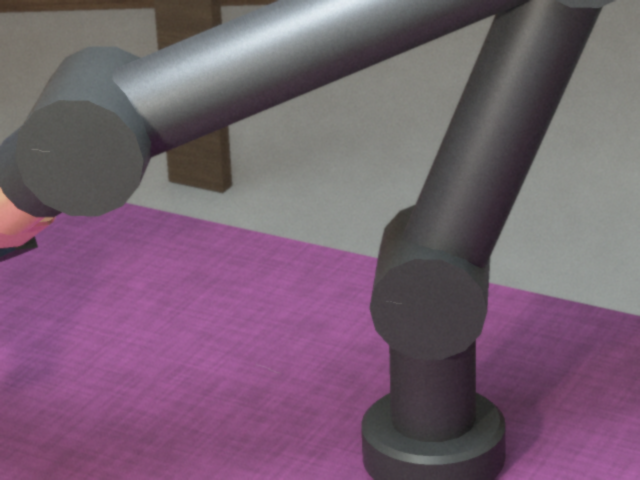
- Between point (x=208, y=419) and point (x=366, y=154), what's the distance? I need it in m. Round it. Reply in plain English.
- The distance of point (x=208, y=419) from point (x=366, y=154) is about 2.4 metres.
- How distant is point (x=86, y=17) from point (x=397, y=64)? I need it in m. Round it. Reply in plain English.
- Point (x=397, y=64) and point (x=86, y=17) are 0.8 metres apart.
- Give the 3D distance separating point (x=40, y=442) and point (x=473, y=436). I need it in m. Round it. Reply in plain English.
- The direct distance between point (x=40, y=442) and point (x=473, y=436) works out to 0.3 metres.
